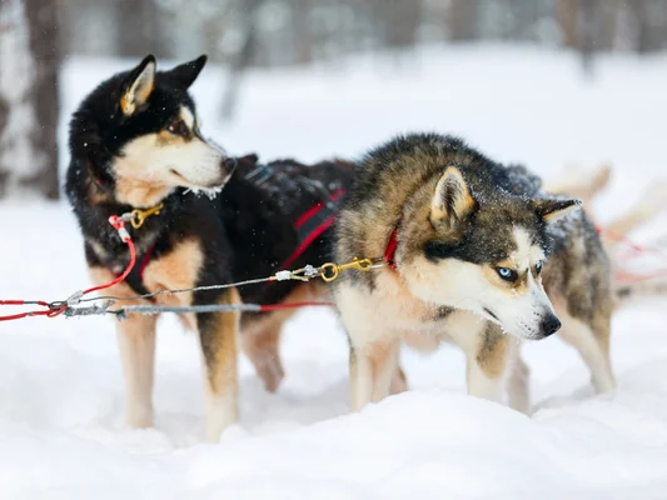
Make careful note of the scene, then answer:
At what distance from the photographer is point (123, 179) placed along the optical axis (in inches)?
127

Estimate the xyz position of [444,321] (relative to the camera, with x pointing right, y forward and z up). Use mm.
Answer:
(420, 3063, -271)

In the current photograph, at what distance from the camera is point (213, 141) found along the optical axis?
3437 millimetres

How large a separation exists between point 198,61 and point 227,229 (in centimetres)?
76

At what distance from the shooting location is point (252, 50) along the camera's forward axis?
14.1 metres

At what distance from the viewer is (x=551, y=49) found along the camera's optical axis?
24.4 m

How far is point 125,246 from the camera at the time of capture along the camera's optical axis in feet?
10.7

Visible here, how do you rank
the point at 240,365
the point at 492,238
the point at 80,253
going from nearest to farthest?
the point at 492,238
the point at 240,365
the point at 80,253

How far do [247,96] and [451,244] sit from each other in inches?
607

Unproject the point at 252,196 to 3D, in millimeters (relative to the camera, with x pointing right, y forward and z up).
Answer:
(-369, 3703, 241)

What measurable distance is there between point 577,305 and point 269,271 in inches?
53.9

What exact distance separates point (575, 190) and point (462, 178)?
96.4 inches

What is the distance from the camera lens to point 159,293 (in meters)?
3.13

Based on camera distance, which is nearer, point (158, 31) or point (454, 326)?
point (454, 326)

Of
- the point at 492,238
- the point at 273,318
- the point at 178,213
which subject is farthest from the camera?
the point at 273,318

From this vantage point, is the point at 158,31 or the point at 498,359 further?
the point at 158,31

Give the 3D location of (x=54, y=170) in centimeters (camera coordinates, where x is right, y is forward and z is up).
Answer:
(-232, 681, 66)

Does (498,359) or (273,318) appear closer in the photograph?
(498,359)

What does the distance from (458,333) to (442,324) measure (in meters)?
0.08

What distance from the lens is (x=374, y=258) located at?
303 centimetres

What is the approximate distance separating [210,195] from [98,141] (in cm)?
49

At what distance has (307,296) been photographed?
392cm

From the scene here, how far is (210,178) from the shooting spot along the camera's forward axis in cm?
325
